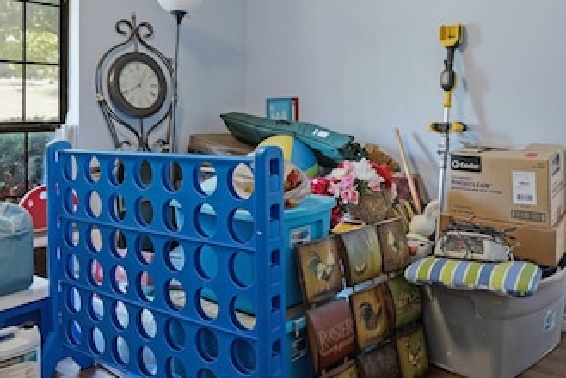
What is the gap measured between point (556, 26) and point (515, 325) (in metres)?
1.61

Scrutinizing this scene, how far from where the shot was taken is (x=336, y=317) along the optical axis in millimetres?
2135

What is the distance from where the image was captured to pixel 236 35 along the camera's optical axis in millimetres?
4528

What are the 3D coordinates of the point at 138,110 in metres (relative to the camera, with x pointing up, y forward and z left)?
(0.56, 3.89, 1.01)

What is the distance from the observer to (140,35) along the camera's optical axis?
3854 millimetres

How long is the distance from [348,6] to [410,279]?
2213 millimetres

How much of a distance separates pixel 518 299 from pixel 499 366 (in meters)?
0.30

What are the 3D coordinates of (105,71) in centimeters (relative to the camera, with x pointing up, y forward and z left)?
(80, 369, 118)

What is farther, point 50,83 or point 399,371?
point 50,83

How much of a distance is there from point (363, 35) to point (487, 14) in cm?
89

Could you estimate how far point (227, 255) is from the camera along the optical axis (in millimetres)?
1908

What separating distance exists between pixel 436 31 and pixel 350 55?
69 centimetres

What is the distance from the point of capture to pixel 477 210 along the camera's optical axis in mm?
2887

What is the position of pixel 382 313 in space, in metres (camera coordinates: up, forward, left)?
(-0.50, 2.37, -0.41)

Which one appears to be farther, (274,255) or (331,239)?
(331,239)

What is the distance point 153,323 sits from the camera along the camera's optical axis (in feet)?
7.31

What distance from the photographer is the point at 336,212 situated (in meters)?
2.87

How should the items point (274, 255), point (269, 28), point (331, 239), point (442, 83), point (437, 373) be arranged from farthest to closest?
point (269, 28) > point (442, 83) > point (437, 373) > point (331, 239) > point (274, 255)

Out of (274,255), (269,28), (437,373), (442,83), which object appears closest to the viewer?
(274,255)

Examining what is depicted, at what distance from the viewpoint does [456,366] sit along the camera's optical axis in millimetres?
2622

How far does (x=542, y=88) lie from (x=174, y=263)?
2.22m

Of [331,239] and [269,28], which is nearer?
[331,239]

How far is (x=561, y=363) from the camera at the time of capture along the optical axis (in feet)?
9.02
